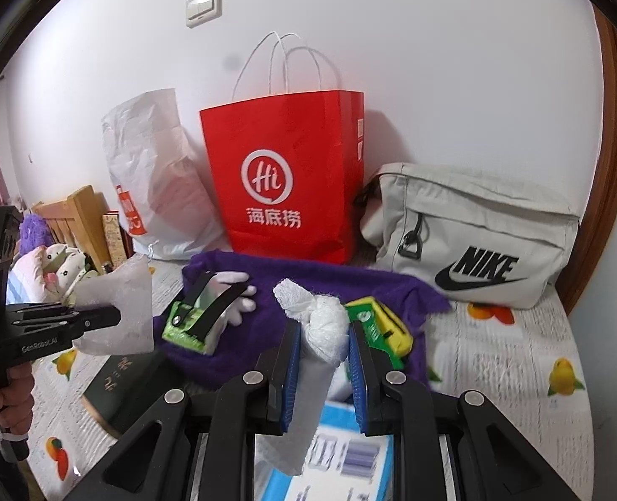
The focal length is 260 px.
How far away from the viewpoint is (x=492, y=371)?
0.233m

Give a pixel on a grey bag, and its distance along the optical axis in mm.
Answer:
[471, 237], 286 mm

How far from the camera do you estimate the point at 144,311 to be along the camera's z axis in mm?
212

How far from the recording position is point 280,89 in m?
0.399

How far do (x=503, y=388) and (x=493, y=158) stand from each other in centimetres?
36.1

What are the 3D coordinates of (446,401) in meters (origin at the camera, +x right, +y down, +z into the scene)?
(0.044, 0.048, 0.064)

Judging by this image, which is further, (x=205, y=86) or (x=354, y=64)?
(x=205, y=86)

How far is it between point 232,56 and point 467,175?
466mm

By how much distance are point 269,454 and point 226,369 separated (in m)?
0.213

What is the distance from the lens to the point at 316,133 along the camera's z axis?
0.306 metres

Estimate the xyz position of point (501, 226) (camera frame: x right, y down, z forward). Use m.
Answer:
(0.253, -0.034, 0.272)

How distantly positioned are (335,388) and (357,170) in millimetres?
305

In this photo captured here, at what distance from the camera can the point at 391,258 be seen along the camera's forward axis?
0.357 m

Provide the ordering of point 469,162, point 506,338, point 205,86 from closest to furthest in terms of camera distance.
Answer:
1. point 506,338
2. point 469,162
3. point 205,86

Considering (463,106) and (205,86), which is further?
(205,86)

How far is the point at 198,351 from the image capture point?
10.84 inches

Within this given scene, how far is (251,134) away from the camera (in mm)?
336

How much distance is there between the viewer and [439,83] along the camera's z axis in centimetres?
31.1

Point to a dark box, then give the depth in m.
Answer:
[121,380], 0.199 m
